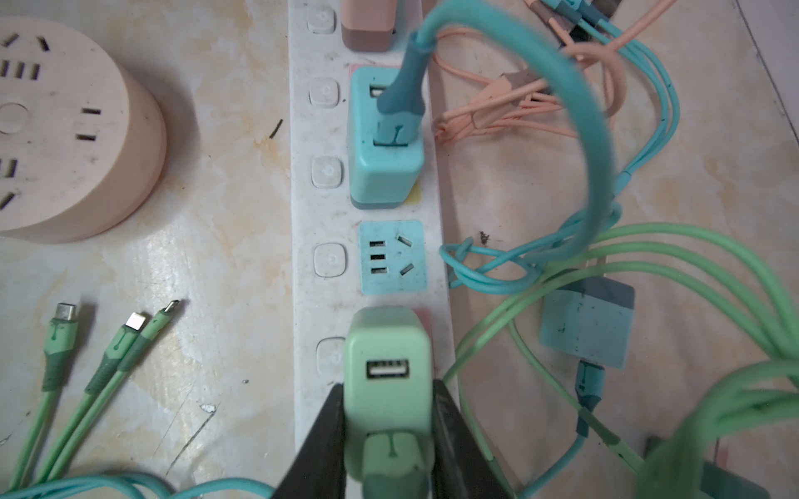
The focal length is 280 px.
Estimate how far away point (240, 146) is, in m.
0.168
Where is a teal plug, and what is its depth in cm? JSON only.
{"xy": [384, 173], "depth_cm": 10.1}
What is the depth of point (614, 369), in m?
0.181
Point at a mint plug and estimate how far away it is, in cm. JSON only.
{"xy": [388, 345], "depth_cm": 8.1}
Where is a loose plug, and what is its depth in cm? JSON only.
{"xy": [585, 319], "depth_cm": 15.4}
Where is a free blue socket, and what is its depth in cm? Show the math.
Location: (391, 257)
Edge pixels: (360, 258), (425, 255)
Size in the image = √((425 − 360)² + (258 − 255)²) = 65 px
True size ≈ 3.3 cm
Distance from the camera = focal length × true size ÷ size in the image = 280 × 3.3 ÷ 65 = 14.2 cm
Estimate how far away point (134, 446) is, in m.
0.140
